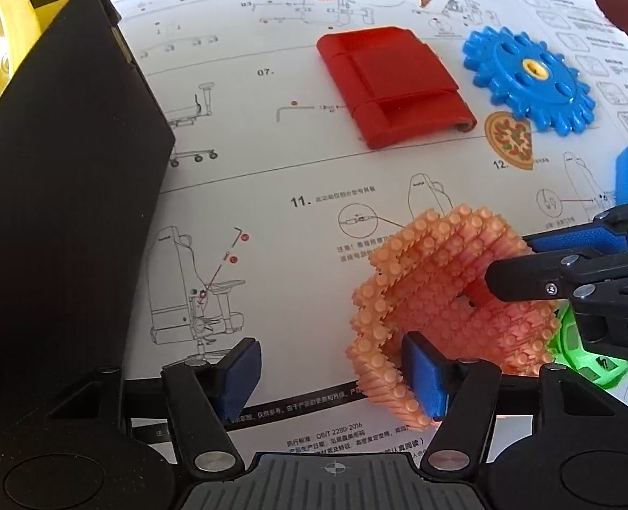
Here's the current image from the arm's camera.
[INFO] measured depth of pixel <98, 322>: 5.9 inches.
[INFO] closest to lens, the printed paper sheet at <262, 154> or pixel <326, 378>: Pixel <326, 378>.
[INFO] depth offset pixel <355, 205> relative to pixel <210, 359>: 1.4 inches.
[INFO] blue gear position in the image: <529, 80>
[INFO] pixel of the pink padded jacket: No pink padded jacket in this image.
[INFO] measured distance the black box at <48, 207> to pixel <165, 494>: 4.1 inches.
